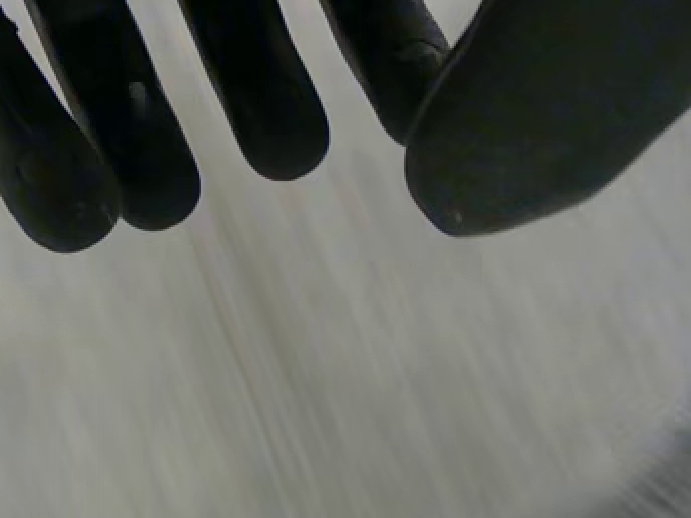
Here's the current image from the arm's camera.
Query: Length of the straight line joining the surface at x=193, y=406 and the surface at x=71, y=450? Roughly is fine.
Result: 9 centimeters
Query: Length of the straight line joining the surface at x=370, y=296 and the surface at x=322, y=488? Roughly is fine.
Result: 15 centimeters
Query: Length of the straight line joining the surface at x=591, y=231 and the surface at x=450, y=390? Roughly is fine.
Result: 20 centimeters
